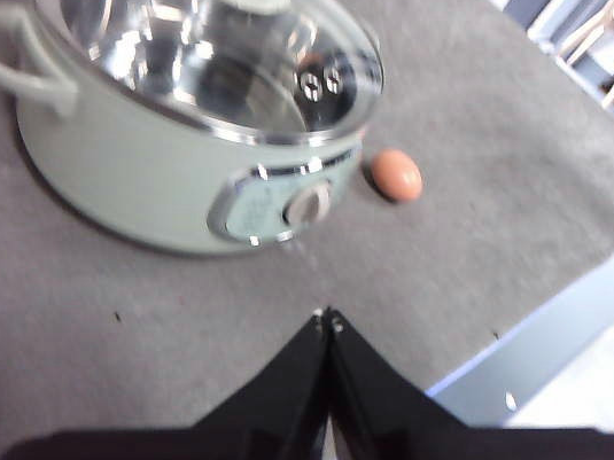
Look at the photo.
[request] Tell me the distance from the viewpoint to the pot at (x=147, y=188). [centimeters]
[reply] 31.3 centimeters
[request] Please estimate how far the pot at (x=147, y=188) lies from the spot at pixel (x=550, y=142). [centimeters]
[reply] 62.9 centimeters
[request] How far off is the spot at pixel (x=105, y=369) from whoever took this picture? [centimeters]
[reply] 32.0 centimeters
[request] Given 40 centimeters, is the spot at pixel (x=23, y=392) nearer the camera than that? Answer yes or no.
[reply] Yes
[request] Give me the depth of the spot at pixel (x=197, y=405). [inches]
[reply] 12.9 inches
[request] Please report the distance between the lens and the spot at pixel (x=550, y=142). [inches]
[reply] 29.3 inches
